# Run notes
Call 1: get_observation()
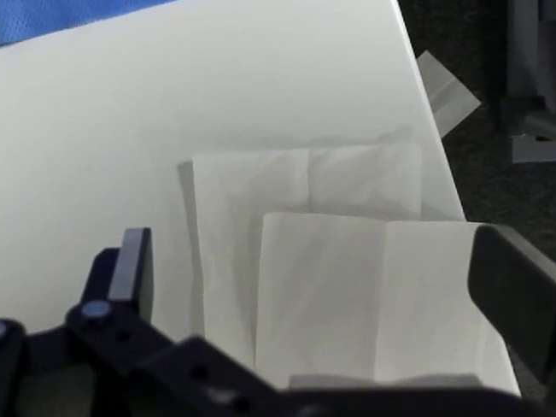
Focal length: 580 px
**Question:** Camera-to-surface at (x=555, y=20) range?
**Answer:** 1.113 metres

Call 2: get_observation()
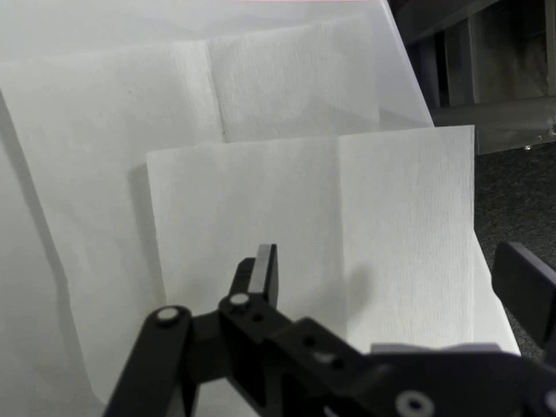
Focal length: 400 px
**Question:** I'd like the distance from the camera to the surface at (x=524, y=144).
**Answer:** 0.755 metres

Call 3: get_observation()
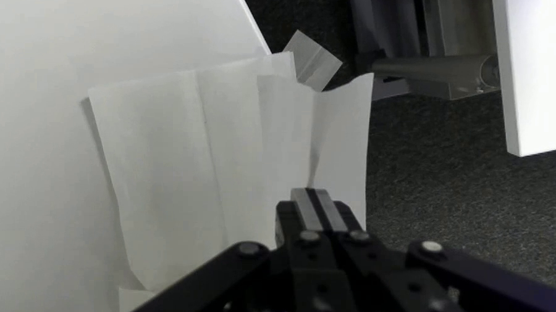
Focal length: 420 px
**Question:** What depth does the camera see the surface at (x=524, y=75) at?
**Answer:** 0.475 metres

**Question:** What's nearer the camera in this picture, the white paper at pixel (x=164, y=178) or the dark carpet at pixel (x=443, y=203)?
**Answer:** The white paper

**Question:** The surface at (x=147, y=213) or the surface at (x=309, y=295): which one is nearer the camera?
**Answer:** The surface at (x=309, y=295)

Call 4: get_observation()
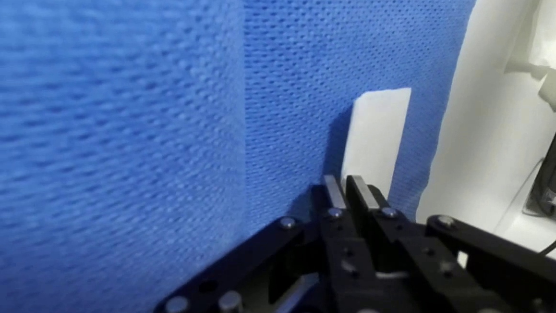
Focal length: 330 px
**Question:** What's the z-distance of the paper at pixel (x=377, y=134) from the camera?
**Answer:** 0.194 metres

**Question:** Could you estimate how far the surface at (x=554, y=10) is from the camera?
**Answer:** 0.329 metres

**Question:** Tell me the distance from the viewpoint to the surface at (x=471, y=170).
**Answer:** 0.371 metres

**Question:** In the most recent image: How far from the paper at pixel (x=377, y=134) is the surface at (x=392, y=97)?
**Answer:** 0.023 metres

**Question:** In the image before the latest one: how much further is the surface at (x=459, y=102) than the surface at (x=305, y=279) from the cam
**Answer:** 1.102 metres

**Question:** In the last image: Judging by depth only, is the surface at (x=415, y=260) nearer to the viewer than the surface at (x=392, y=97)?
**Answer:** Yes

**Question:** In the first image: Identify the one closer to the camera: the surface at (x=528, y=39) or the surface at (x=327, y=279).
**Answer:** The surface at (x=327, y=279)

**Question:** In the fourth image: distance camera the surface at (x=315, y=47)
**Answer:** 0.143 metres

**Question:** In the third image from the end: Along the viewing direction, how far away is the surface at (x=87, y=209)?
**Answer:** 0.189 metres

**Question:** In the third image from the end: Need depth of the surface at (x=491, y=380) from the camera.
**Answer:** 0.076 metres

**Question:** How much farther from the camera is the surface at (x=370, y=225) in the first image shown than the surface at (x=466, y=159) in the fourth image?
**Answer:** 0.069 metres

